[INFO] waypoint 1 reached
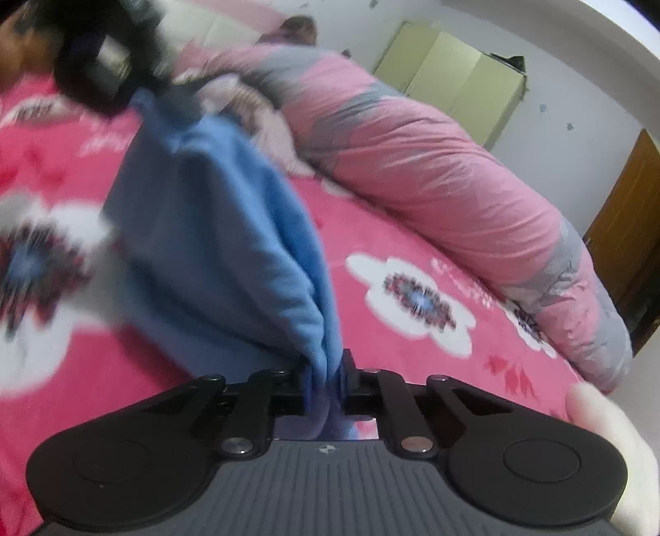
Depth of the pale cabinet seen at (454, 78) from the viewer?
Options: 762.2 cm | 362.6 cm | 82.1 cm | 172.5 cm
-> 172.5 cm
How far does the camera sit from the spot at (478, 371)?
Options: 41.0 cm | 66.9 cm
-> 41.0 cm
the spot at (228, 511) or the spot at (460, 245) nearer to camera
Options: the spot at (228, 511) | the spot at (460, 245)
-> the spot at (228, 511)
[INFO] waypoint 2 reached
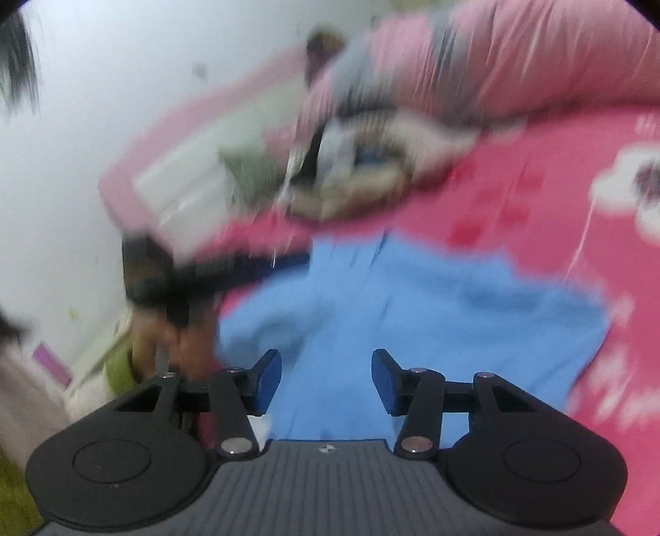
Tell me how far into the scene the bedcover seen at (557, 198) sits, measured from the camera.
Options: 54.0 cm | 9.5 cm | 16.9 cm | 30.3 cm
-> 30.3 cm
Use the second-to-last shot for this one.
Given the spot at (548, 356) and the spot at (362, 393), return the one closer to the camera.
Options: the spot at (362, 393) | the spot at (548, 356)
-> the spot at (362, 393)
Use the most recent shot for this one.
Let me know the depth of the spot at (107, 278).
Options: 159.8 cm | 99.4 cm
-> 99.4 cm
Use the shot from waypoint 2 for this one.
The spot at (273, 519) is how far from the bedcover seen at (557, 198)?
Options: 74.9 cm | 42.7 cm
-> 42.7 cm
